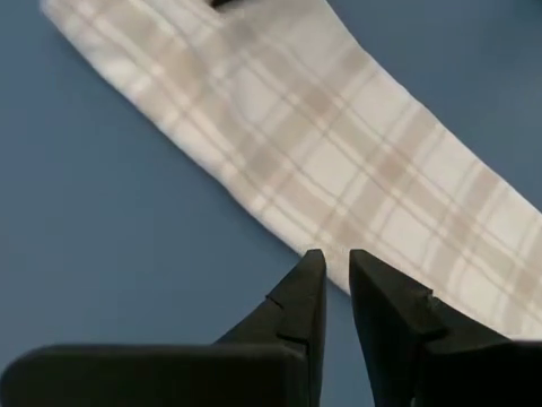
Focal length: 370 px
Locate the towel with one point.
(309, 135)
